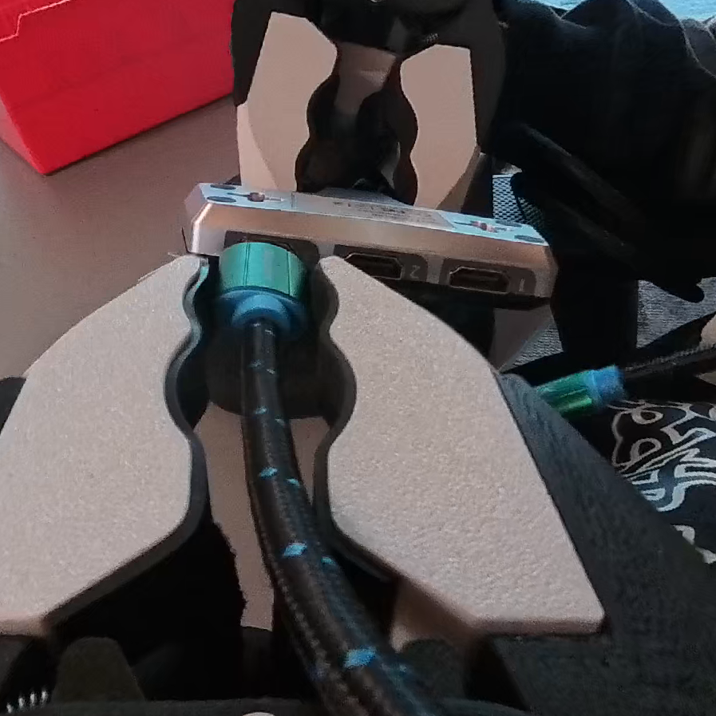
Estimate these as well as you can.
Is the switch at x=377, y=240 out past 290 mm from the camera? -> no
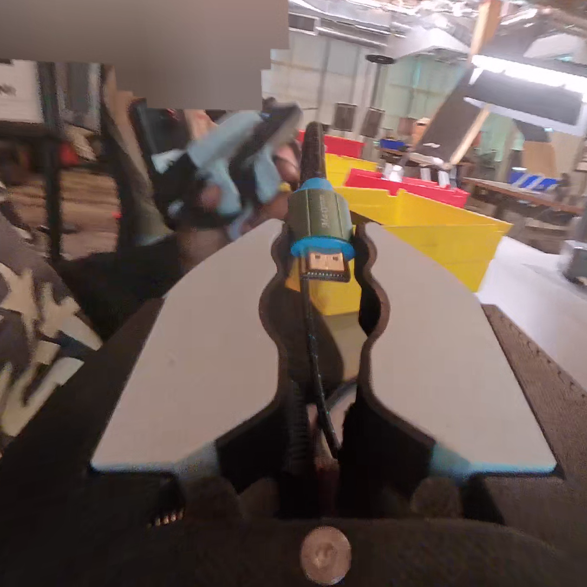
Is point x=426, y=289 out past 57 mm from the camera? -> yes
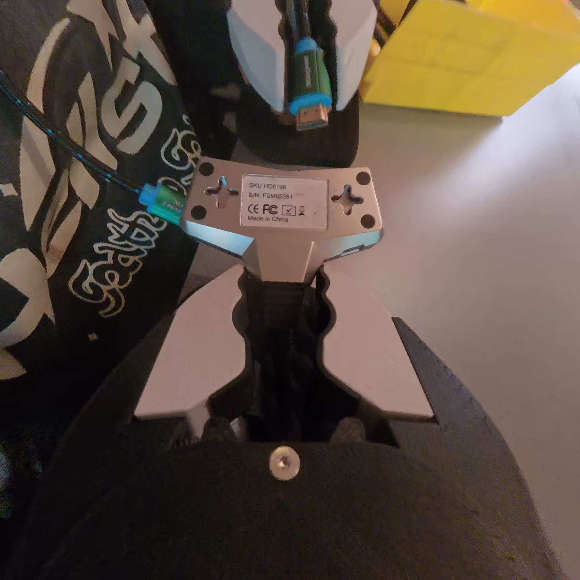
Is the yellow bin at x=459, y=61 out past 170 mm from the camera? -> yes
